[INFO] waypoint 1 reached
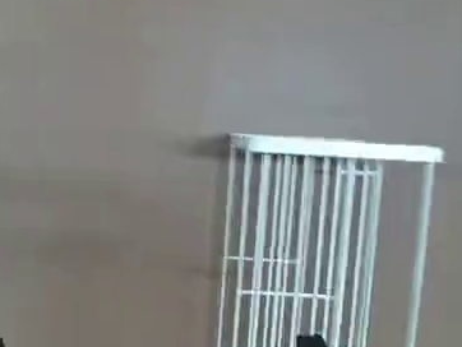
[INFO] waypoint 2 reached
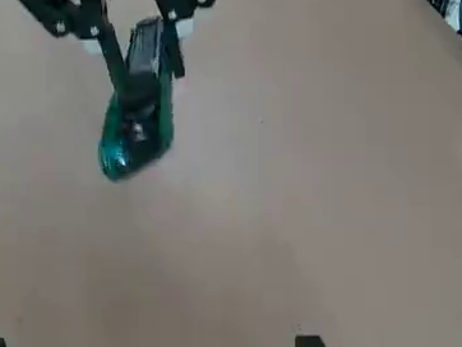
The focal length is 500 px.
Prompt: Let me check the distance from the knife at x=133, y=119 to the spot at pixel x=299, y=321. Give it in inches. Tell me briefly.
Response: It's about 15.5 in.

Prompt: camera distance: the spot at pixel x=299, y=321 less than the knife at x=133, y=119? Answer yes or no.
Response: No

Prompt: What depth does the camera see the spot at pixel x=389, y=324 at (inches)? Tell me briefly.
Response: Approximately 22.4 in.

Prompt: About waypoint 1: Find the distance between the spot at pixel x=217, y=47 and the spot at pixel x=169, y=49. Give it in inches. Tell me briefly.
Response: It's about 2.4 in.

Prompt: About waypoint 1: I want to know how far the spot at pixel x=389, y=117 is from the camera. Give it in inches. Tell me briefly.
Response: The depth is 25.2 in.

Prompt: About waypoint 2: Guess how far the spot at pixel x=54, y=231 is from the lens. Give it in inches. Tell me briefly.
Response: Its depth is about 25.2 in.

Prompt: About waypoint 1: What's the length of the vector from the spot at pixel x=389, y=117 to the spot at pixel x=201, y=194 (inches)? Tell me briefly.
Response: I'd say 10.0 in.

